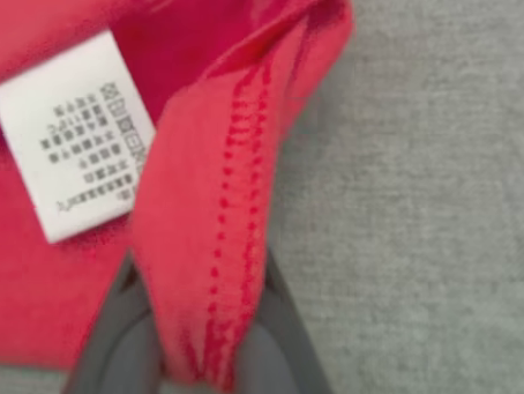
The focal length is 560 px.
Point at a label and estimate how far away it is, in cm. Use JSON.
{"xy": [70, 106], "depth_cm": 10.0}
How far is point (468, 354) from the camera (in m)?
0.090
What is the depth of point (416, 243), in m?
0.102
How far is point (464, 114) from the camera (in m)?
0.116
